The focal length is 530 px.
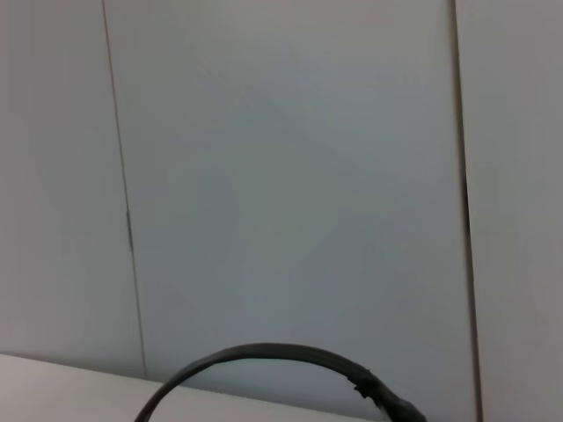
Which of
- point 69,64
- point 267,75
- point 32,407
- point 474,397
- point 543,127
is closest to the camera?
point 543,127

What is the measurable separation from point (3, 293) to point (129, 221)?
27.5 cm

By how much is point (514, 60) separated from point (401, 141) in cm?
10.2

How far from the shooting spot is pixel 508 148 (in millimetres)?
401

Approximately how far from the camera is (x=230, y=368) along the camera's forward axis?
1.902 feet

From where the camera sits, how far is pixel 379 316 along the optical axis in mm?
478

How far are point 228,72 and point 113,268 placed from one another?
28.7 cm

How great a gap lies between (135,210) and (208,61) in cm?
19.9

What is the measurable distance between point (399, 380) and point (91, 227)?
41.6 centimetres

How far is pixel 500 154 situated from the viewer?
40.4 cm

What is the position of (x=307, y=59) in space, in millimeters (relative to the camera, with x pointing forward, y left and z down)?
(485, -18, -139)

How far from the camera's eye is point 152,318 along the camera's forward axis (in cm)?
63.4

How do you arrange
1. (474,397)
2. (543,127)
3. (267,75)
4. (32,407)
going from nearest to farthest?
(543,127) → (474,397) → (267,75) → (32,407)

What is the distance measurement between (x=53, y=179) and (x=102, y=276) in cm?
14.3

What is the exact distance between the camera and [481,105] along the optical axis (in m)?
0.408

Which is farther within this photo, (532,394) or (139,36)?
(139,36)

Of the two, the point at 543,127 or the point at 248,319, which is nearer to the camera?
the point at 543,127

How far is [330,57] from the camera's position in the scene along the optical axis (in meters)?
0.472

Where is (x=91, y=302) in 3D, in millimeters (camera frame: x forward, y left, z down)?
(684, 250, 115)

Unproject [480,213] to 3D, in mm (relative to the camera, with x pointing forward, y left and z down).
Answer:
(417, -150, 1)

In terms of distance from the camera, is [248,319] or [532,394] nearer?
[532,394]

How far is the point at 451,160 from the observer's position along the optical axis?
42.6 cm

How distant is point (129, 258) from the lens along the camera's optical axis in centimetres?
64.2
